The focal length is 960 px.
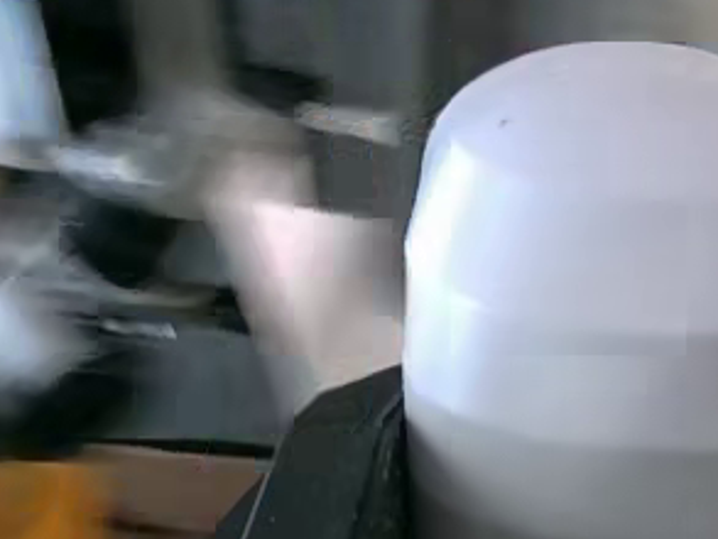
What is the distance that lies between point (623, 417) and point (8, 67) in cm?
15.6

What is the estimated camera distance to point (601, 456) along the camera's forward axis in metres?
0.07

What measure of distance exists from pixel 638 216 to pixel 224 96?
0.14 metres

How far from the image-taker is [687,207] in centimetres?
7.1

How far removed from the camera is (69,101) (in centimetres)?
19.7

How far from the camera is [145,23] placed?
0.633ft

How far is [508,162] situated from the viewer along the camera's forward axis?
0.253 ft

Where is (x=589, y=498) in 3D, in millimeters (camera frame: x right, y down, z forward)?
(17, 17, 70)

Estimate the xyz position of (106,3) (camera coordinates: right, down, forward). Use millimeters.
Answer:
(-46, -49, 191)

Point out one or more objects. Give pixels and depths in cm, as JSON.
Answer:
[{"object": "lid", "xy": [655, 366], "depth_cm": 6.7}]

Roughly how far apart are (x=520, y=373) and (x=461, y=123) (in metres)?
0.03

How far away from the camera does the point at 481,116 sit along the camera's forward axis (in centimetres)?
8.4

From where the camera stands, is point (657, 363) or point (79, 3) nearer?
point (657, 363)

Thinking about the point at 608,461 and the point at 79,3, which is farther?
the point at 79,3

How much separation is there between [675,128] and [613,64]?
0.01m

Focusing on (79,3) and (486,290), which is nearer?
(486,290)

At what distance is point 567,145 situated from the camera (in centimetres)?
7.6

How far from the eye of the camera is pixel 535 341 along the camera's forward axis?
0.07m
